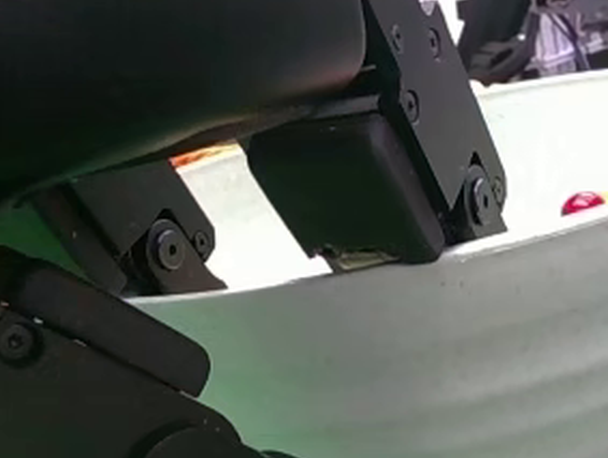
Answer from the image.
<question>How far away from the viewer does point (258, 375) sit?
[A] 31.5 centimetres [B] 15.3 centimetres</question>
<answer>B</answer>
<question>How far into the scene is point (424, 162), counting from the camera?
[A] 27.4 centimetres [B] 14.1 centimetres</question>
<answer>B</answer>
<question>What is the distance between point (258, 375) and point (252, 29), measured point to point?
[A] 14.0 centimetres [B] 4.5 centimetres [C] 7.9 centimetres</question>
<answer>C</answer>
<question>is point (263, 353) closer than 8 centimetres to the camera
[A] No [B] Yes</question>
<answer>A</answer>
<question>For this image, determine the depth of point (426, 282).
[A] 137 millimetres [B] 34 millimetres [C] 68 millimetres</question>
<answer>A</answer>
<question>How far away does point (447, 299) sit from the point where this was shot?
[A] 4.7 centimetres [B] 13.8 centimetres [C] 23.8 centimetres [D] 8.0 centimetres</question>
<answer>B</answer>
